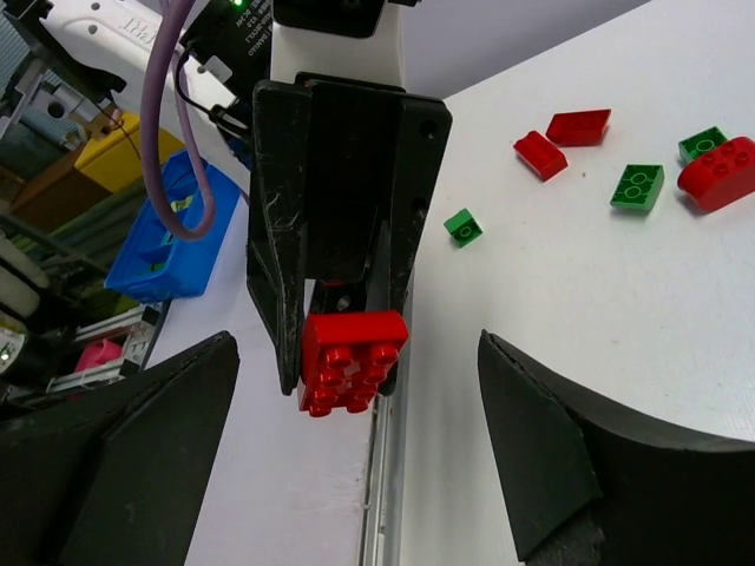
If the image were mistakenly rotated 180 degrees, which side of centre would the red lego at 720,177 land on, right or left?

Left

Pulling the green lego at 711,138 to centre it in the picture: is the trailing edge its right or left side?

Right

